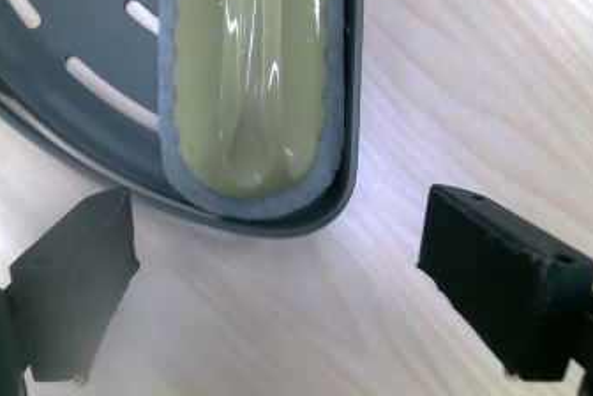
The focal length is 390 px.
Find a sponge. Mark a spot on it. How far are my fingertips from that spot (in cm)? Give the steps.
Where the fingertips would meet: at (273, 206), depth ≈ 11.2 cm
Sponge: at (214, 159), depth ≈ 14.7 cm
Forward = object depth - fingertip depth = 14.7 - 11.2 = 3.5 cm
Right of the fingertips ≈ -2.0 cm
Down from the fingertips ≈ -1.5 cm
Total distance = √(forward² + right² + down²) = √(3.5² + (-2.0)² + (-1.5)²) = 4.3 cm
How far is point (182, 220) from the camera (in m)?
0.191
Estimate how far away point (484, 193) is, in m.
0.191
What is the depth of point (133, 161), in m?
0.189
